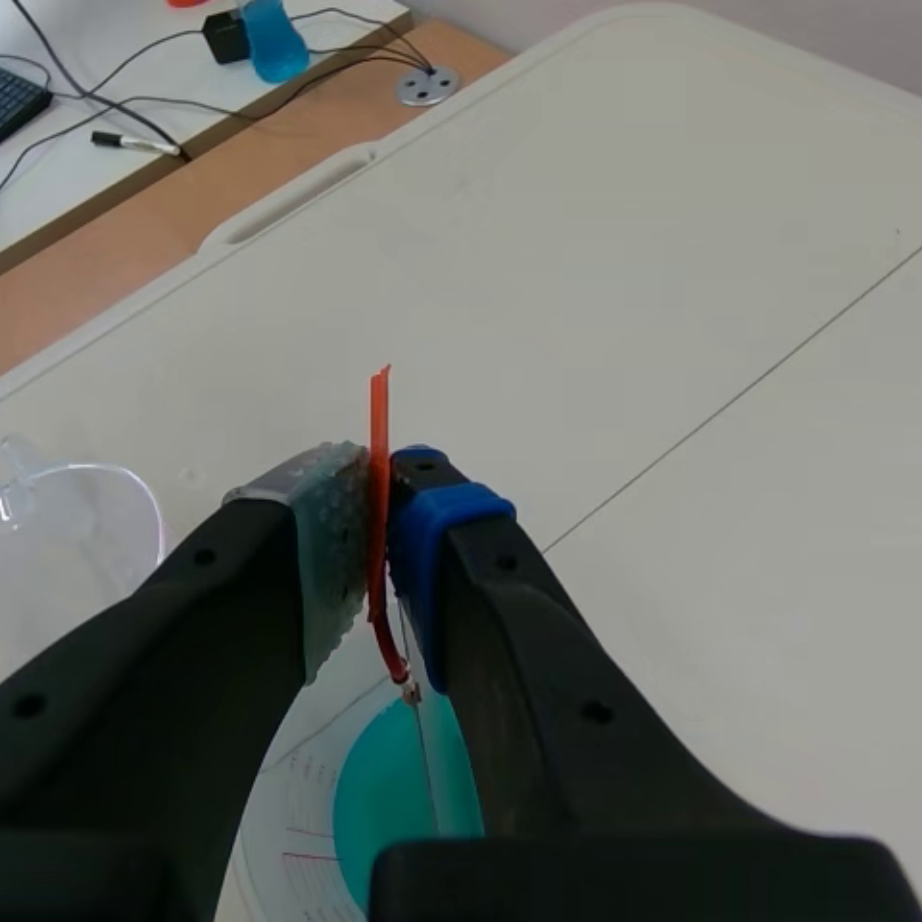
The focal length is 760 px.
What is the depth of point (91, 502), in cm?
34.6
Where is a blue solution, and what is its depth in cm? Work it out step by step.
Pixel: (279, 52)
Opposite edges: (251, 47), (297, 31)
Size in the image = sqrt((297 - 251)^2 + (47 - 31)^2) = 49 px
Physical size: about 5.6 cm
Depth = focal length * physical size / size in the image = 760 * 5.6 / 49 = 86.9 cm
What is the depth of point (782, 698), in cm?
25.0
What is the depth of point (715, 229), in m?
0.365
